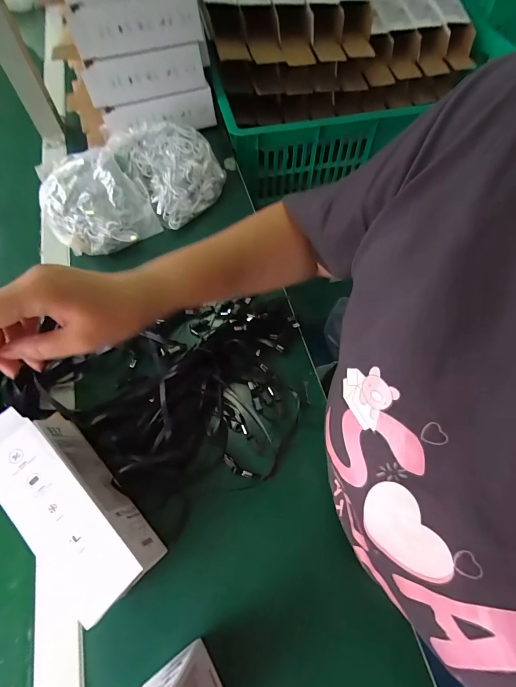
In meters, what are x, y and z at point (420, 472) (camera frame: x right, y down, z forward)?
(0.093, 0.074, 0.190)

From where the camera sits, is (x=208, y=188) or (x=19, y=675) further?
(x=208, y=188)

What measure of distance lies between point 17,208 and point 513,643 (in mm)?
765

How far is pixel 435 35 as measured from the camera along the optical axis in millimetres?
703

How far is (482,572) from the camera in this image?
0.172 m

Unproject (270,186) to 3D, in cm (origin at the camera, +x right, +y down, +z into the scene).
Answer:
(3.0, -37.2, 78.6)

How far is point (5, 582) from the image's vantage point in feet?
1.065

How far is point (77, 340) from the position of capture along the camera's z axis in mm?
242

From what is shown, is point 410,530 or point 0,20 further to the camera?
point 0,20

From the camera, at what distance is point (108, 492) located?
1.063 ft

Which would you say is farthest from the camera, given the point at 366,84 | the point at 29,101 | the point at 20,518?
the point at 366,84

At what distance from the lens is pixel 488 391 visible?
16.8 cm

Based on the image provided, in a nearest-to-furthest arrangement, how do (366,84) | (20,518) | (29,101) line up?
(20,518)
(29,101)
(366,84)

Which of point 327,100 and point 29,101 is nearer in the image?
point 29,101

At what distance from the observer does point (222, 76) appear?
64.7 centimetres

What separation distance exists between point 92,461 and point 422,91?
996 mm

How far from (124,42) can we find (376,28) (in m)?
0.492

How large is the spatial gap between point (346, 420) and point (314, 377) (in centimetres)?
20.2

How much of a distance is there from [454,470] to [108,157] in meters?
0.576

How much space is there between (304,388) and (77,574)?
0.936ft

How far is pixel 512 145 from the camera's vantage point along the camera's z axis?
156mm

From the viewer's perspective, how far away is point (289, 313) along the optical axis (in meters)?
0.461

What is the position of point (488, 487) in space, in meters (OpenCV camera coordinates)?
(0.120, 0.075, 0.173)
